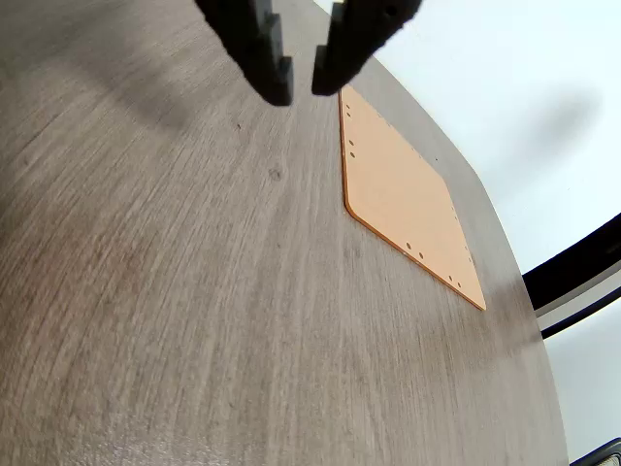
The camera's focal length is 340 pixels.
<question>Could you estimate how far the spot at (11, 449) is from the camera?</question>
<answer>72 millimetres or so.</answer>
